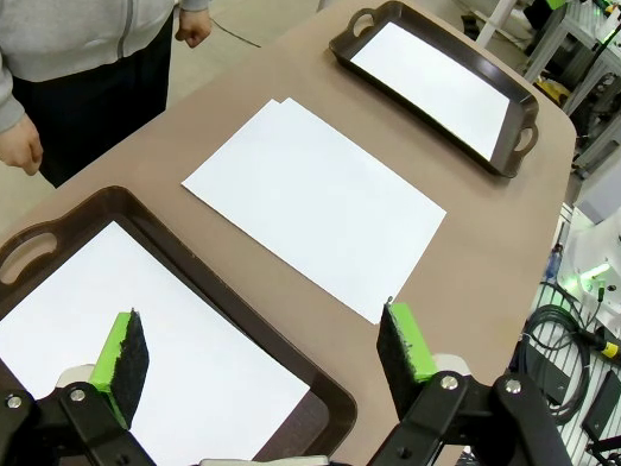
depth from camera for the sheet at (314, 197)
0.562 meters
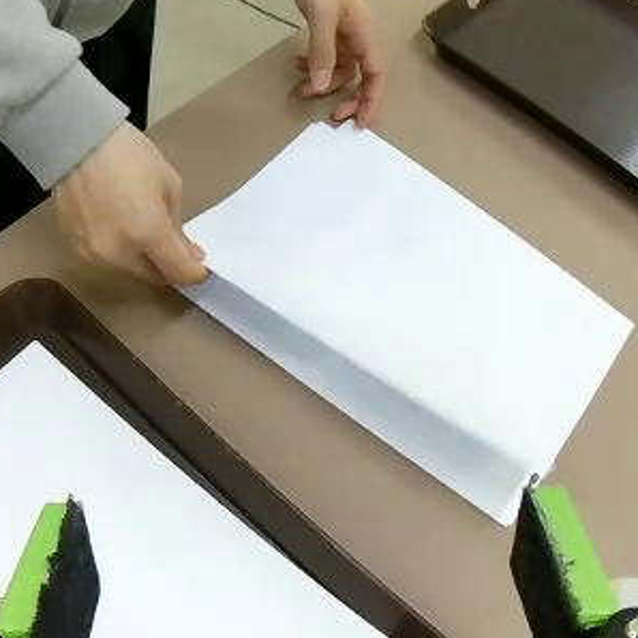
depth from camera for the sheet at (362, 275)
0.570 meters
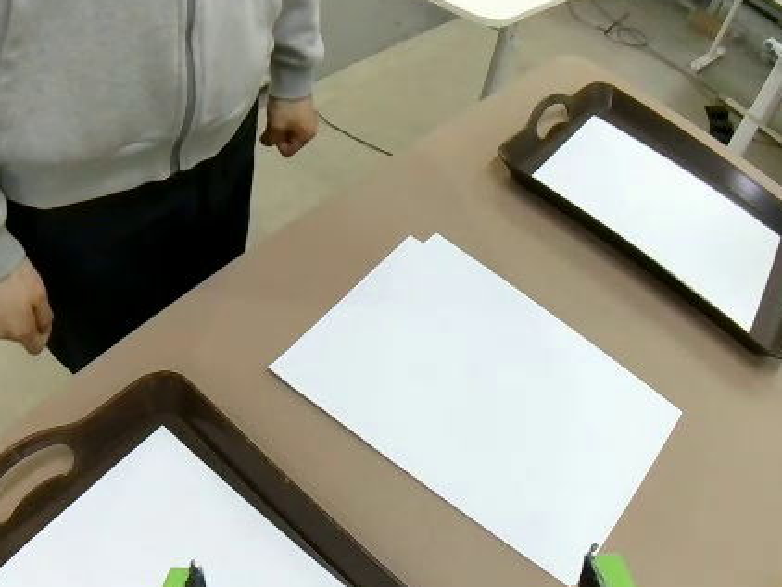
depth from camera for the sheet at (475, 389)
0.562 meters
